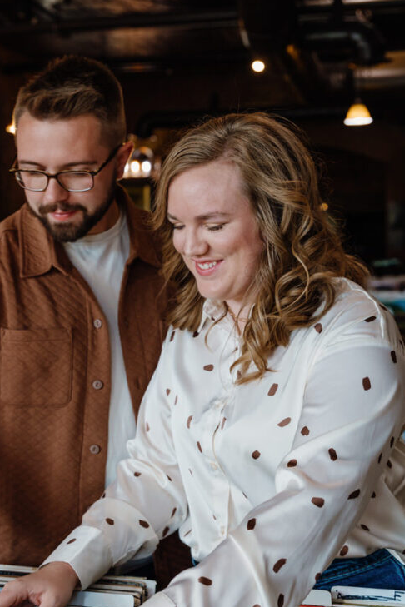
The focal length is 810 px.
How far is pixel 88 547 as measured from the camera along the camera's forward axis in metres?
1.40

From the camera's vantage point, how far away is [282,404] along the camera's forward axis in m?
1.38

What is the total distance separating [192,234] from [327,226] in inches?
10.9

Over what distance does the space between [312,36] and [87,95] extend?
7.97m

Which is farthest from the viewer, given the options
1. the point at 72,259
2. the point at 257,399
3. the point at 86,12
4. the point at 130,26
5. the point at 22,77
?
the point at 22,77

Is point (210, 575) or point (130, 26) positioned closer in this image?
point (210, 575)

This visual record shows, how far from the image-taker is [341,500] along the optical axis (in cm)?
116

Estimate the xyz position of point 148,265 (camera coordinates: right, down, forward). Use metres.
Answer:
(-0.13, -0.09, 2.02)

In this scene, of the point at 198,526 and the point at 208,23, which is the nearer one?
the point at 198,526

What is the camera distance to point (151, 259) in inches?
78.5

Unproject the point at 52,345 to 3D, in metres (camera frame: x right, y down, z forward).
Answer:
(-0.35, 0.10, 1.87)

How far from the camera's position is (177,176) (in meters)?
1.46

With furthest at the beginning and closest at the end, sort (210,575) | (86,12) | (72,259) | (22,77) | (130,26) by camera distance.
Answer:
(22,77) > (86,12) > (130,26) > (72,259) > (210,575)

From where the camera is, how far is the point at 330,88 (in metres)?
11.6

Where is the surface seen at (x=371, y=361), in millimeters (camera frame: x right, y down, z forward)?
(258, 89, 1248)

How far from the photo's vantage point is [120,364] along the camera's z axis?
6.37 feet

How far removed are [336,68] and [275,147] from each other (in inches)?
427

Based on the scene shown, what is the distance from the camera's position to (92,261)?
2057 mm

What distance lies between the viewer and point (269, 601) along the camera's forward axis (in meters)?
1.07

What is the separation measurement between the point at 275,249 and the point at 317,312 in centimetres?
14

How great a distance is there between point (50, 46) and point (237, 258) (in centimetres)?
1201

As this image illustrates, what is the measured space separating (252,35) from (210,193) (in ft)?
19.8

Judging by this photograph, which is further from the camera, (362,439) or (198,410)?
(198,410)
